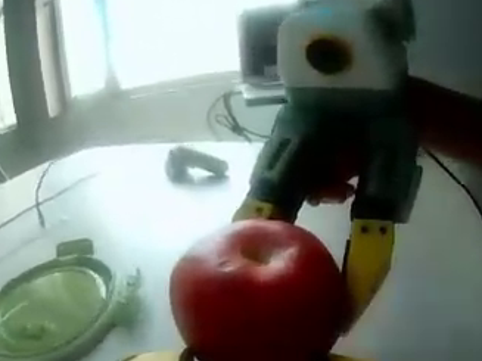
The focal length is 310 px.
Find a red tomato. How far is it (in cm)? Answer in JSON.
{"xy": [258, 296], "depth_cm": 9.5}
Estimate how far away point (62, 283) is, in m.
0.27
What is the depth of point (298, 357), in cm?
9.5
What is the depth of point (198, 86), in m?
1.25
